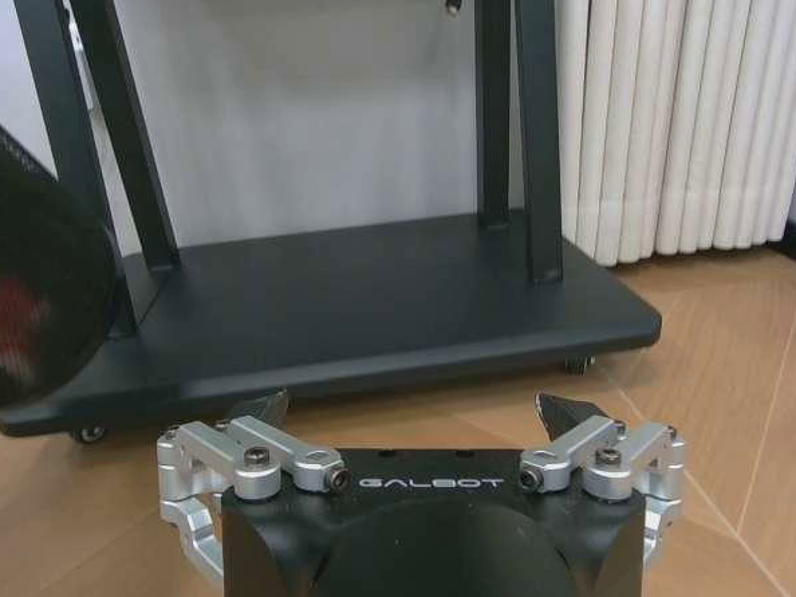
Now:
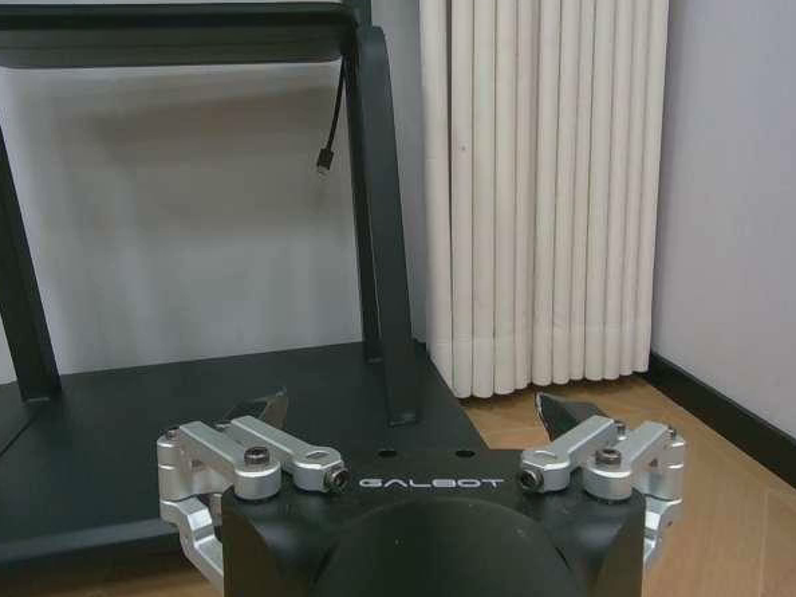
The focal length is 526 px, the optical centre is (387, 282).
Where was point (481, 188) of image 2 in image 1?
[625, 29]
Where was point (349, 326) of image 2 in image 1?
[460, 193]
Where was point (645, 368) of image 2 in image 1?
[780, 237]
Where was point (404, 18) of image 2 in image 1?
out of view
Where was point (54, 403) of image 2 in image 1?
[177, 273]
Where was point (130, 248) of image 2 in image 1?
[234, 116]
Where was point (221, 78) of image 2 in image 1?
out of view
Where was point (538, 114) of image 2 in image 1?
out of view
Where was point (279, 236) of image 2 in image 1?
[387, 100]
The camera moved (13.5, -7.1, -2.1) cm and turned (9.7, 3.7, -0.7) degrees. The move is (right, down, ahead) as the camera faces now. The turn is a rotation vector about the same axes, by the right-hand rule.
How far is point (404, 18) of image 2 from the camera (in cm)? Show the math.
Match in image 1: out of view, so can't triangulate
Depth by eye ≈ 85.1 cm
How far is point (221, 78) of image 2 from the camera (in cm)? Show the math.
Match in image 1: out of view, so can't triangulate
Depth by eye ≈ 83.9 cm
